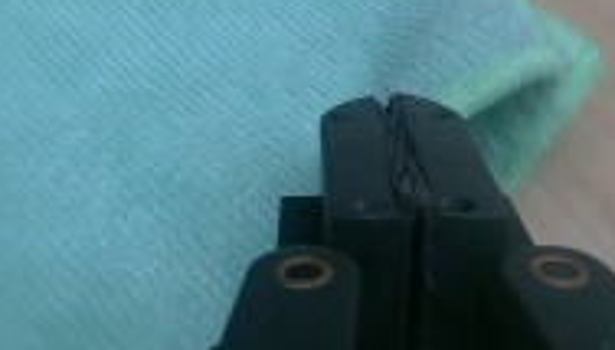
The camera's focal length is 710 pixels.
the spot at <224, 86> z distance from camera:
15.6 cm
the cloth located at <37, 129> camera depth:
15.2 cm
measured depth of the spot at <171, 168>:
14.9 cm
camera-to-spot at <250, 125> distance:
15.1 cm
the spot at <171, 269> z-depth:
14.2 cm
deeper object, the spot at <456, 148> vs the spot at <86, 181>:
The spot at <86, 181>
the spot at <276, 11> z-depth:
16.2 cm
